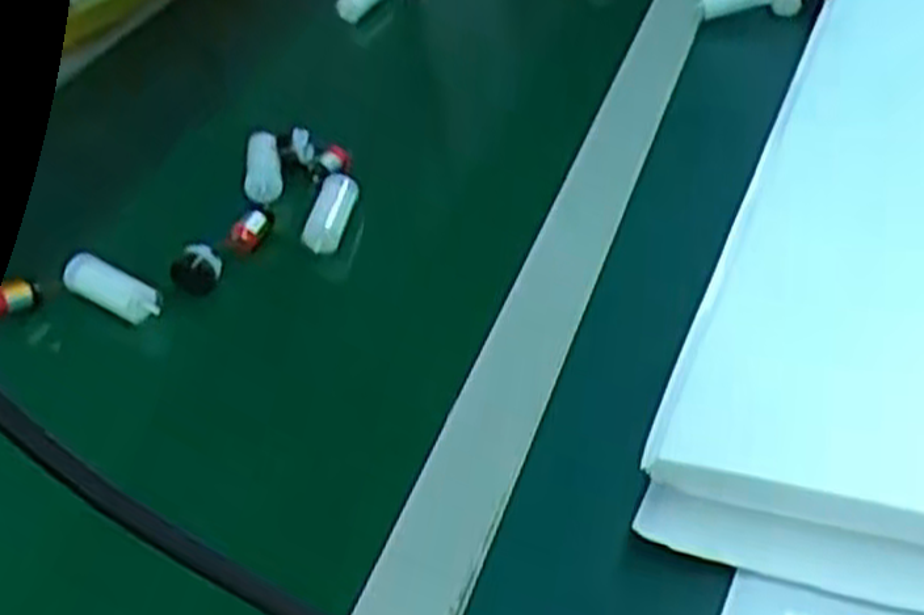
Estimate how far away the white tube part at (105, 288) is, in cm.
54.8
